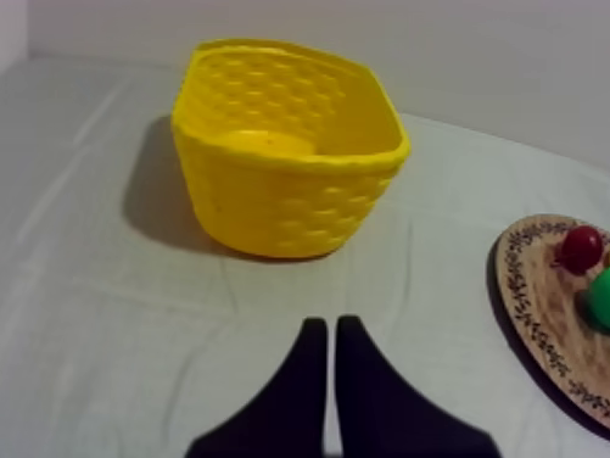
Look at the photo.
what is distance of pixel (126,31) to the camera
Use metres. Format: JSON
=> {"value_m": 0.623}
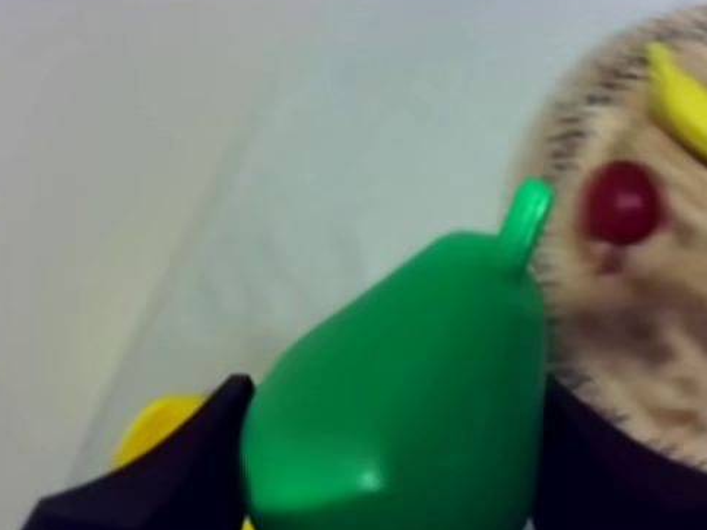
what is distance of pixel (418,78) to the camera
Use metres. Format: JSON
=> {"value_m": 0.423}
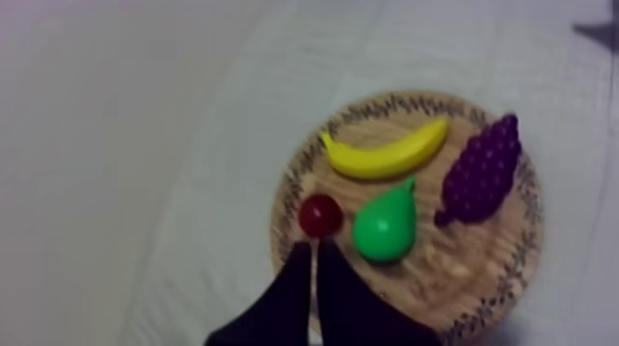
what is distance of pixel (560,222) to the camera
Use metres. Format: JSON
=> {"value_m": 0.319}
